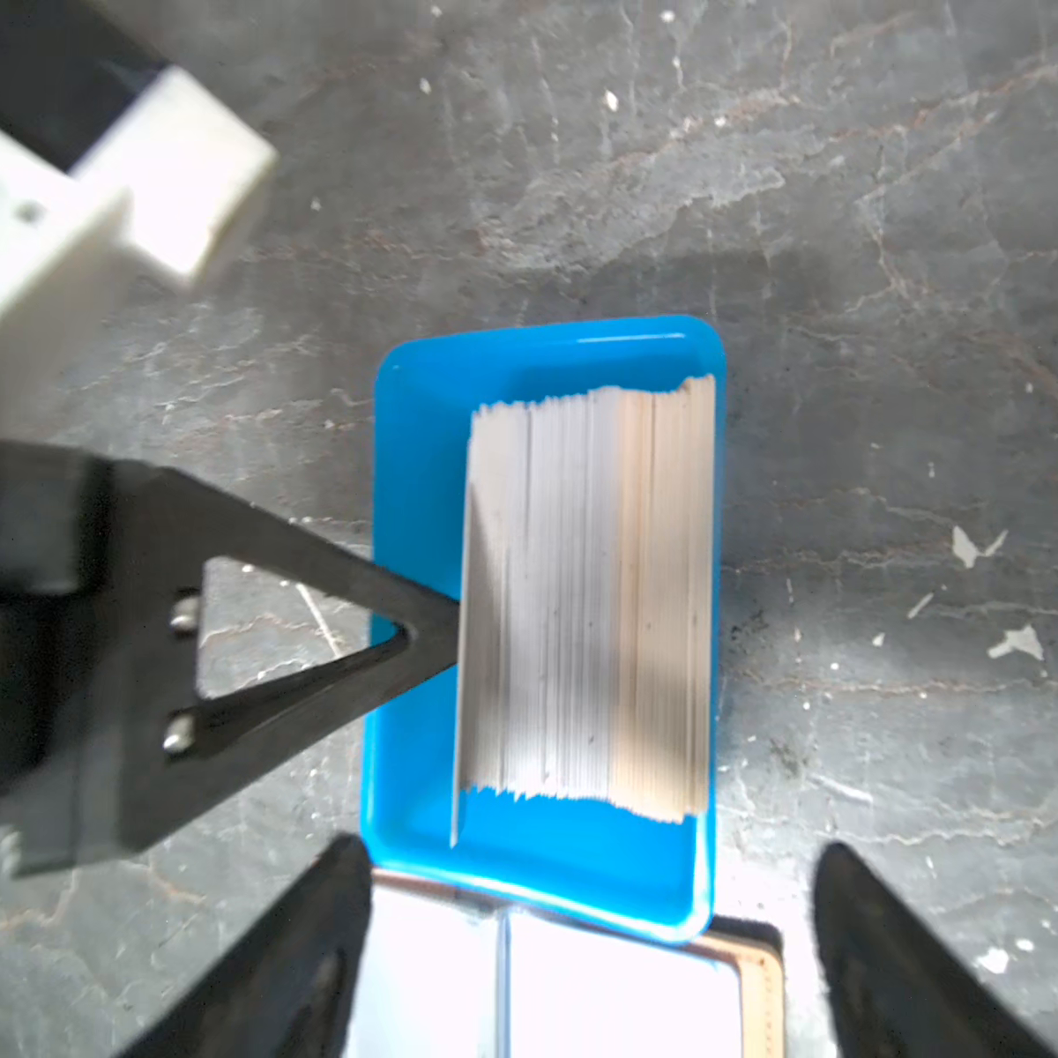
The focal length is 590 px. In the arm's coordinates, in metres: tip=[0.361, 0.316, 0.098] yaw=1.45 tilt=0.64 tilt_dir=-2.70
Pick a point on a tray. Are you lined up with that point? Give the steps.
Tray: pixel (414, 459)
Where the gripper would land if it went straight down: (645, 795)
Offset right in the picture ≈ -0.069 m
Offset up in the picture ≈ 0.074 m
Picture right, in the arm's axes = (cos(yaw), sin(yaw)) = (cos(1.45), sin(1.45)) = (0.121, 0.993)
Picture up, in the arm's axes = (-sin(yaw), cos(yaw)) = (-0.993, 0.121)
Move = offset right · picture right + offset up · picture up = -0.069 · (0.121, 0.993) + 0.074 · (-0.993, 0.121) = (-0.082, -0.060) m
New position = tip + move = (0.361, 0.316) + (-0.082, -0.060) = (0.279, 0.256) m
Distance to move = √((-0.082)² + (-0.060)²) = 0.102 m
Lined up (within 0.02 m)? 0.102 ≥ 0.02, so no
